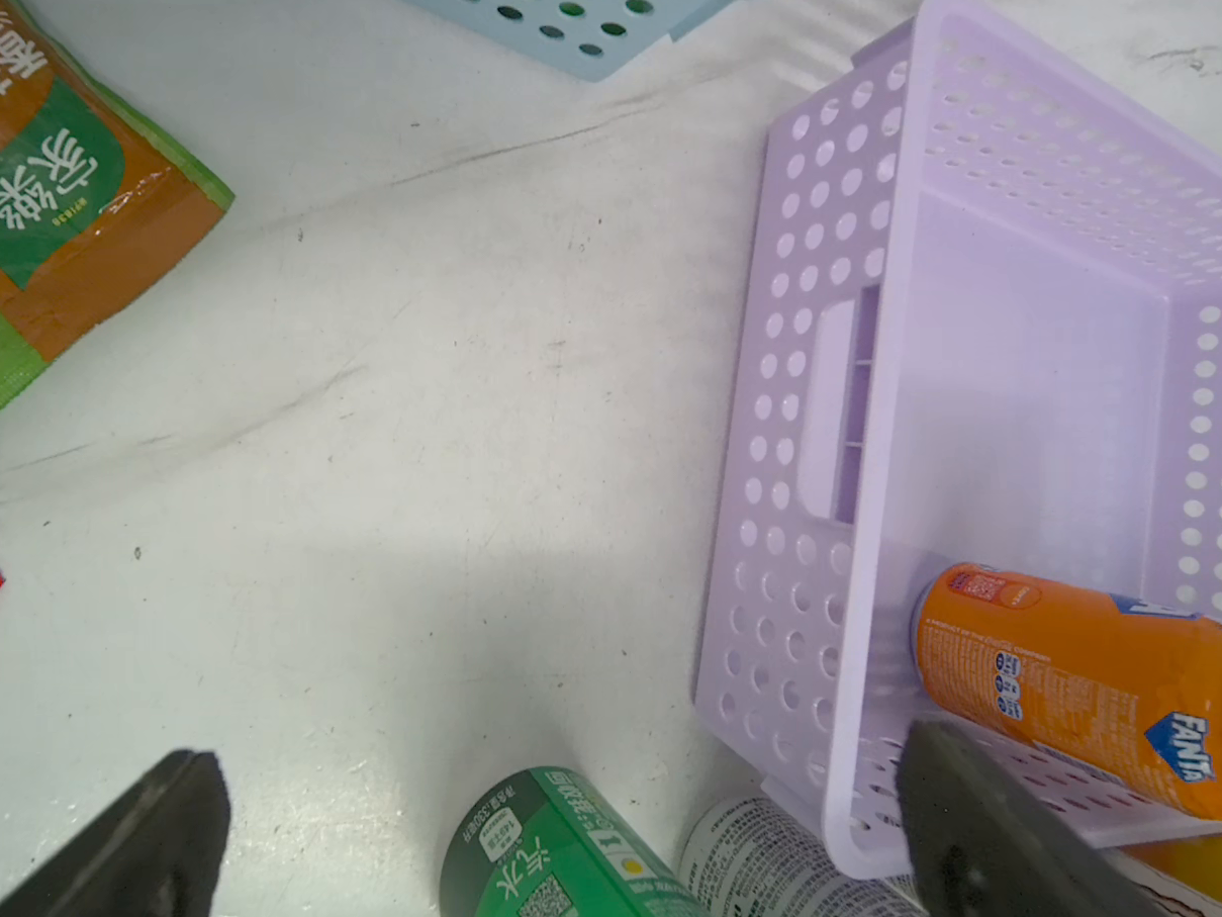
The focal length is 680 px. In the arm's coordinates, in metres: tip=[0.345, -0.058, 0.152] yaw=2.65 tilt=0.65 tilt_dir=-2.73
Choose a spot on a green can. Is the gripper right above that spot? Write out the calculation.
Green can: at (566, 908)
Spot straight below the gripper: (343, 567)
Offset right in the image ≈ 0.046 m
Offset up in the image ≈ -0.075 m
Image right, in the arm's axes = (cos(yaw), sin(yaw)) = (cos(2.65), sin(2.65)) = (-0.882, 0.472)
Image up, in the arm's axes = (-sin(yaw), cos(yaw)) = (-0.472, -0.882)
Move = offset right * image right + offset up * image up = 0.046 * (-0.882, 0.472) + (-0.075) * (-0.472, -0.882) = (-0.005, 0.088) m
Target = tip + move = (0.345, -0.058) + (-0.005, 0.088) = (0.340, 0.030) m
Distance to move = sqrt((-0.005)^2 + 0.088^2) = 0.088 m
Lined up (within 0.02 m)? 0.088 >= 0.02, so no
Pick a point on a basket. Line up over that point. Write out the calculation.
Basket: at (1058, 365)
Spot straight below the gripper: (343, 567)
Offset right in the image ≈ 0.371 m
Offset up in the image ≈ 0.069 m
Image right, in the arm's axes = (cos(yaw), sin(yaw)) = (cos(2.65), sin(2.65)) = (-0.882, 0.472)
Image up, in the arm's axes = (-sin(yaw), cos(yaw)) = (-0.472, -0.882)
Move = offset right * image right + offset up * image up = 0.371 * (-0.882, 0.472) + 0.069 * (-0.472, -0.882) = (-0.360, 0.114) m
Target = tip + move = (0.345, -0.058) + (-0.360, 0.114) = (-0.015, 0.056) m
Distance to move = sqrt((-0.360)^2 + 0.114^2) = 0.378 m
Lined up before the move (within 0.02 m)? 0.378 >= 0.02, so no
